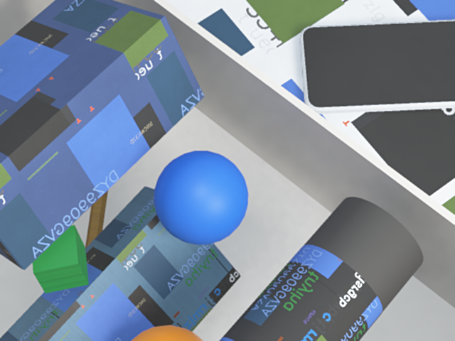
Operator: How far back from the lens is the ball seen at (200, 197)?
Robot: 22.0 inches.
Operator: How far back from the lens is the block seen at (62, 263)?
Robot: 22.4 inches.
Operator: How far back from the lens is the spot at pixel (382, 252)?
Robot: 21.7 inches.
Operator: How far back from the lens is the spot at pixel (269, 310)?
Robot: 21.3 inches.
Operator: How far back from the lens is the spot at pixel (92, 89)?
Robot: 21.9 inches.
